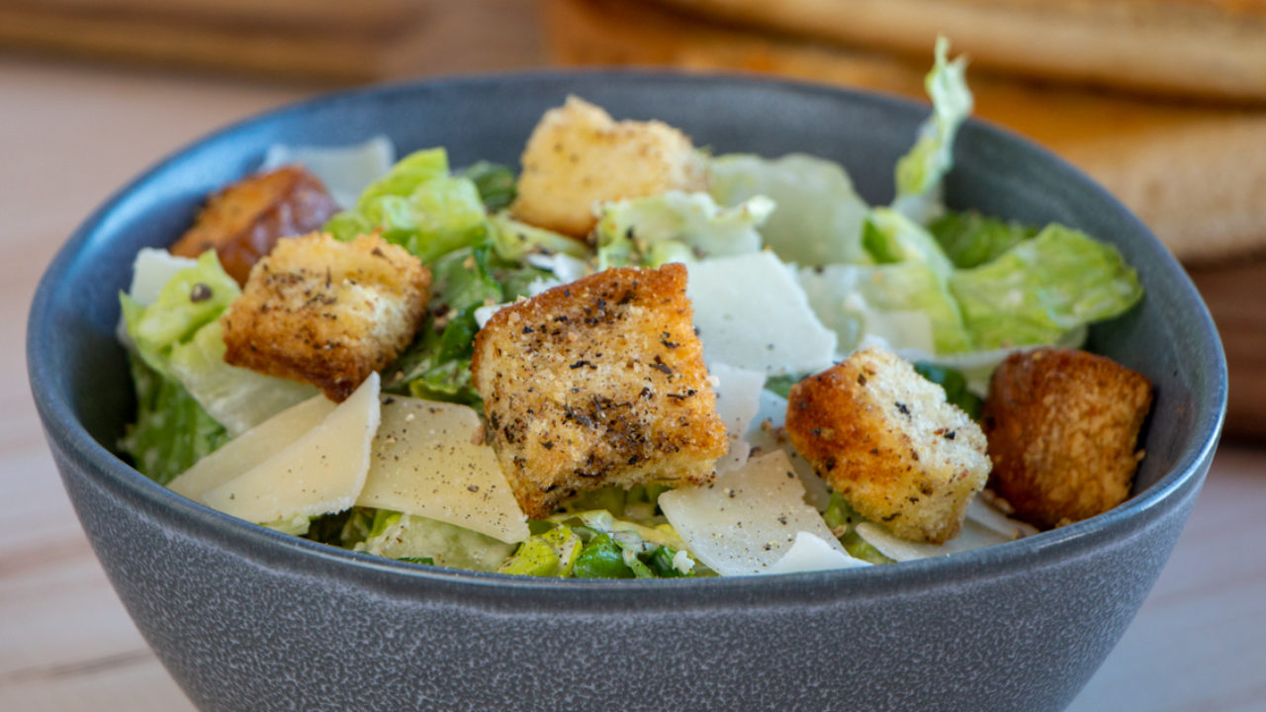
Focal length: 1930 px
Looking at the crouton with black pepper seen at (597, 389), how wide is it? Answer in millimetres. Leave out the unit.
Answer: 33
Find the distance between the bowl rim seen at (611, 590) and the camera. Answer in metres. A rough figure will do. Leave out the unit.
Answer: 0.24
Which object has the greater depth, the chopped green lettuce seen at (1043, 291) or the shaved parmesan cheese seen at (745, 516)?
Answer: chopped green lettuce
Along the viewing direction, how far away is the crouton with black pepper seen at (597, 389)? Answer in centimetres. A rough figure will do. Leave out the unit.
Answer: 29
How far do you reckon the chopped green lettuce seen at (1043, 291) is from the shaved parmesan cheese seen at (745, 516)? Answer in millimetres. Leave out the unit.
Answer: 88
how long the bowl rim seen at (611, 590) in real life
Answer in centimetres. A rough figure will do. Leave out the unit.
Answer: 15
